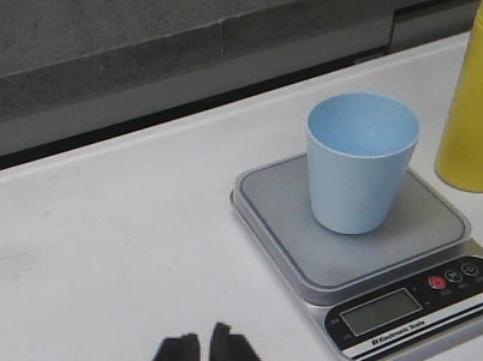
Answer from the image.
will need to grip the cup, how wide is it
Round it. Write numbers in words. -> Seven centimetres
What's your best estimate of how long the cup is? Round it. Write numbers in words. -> Ten centimetres
